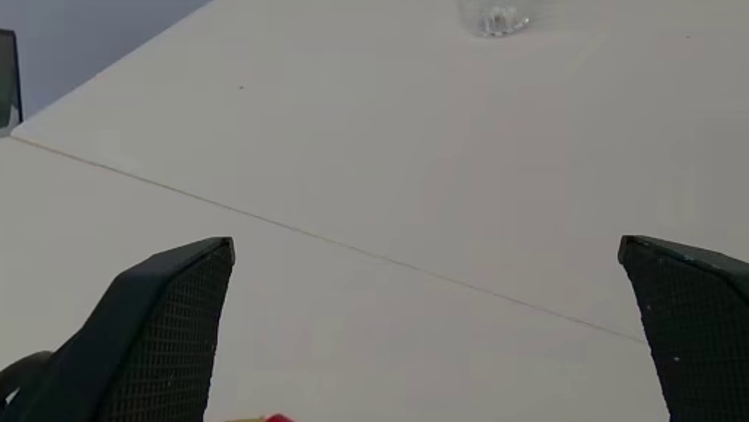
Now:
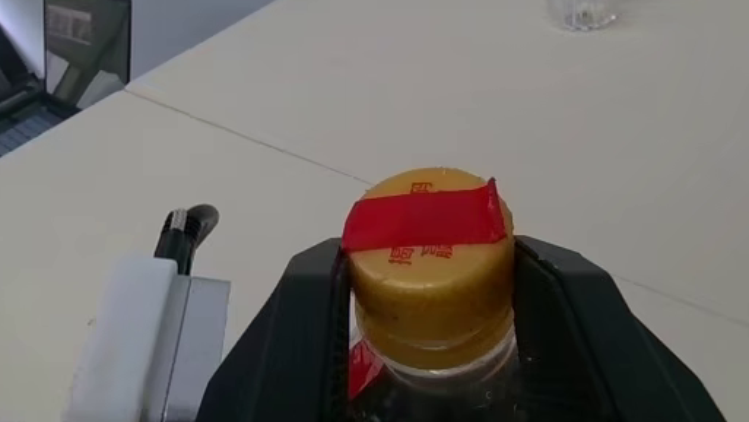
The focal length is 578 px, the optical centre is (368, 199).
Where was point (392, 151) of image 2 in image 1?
[302, 187]
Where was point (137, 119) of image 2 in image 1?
[22, 169]
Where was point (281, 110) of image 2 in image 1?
[181, 148]
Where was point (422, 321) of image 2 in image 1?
out of view
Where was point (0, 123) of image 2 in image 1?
out of view
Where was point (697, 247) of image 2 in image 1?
hidden
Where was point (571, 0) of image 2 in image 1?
[482, 6]
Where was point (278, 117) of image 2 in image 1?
[178, 156]
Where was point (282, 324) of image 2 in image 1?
on the gripper
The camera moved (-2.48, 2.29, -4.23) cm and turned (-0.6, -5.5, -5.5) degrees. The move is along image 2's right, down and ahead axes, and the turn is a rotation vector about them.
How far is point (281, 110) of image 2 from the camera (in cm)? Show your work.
In image 1: (181, 148)
Lens distortion: small
With the camera's turn undone = (181, 148) rotated by (0.6, 5.5, 5.5) degrees = (246, 129)
Parallax in x = 246 - 281 = -35 px
Pixels from centre = 246 - 368 = -122 px
Depth = (focal length × move right - pixels from centre × move ahead) / parallax = (578 × (-2.48) - (-122) × (-4.23)) / (-35) = (-1433.44 - 516.06) / (-35) = -1949.5 / (-35) = 55.7 cm
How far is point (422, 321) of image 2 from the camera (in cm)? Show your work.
In image 1: out of view, so can't triangulate
Estimated depth ≈ 8.6 cm
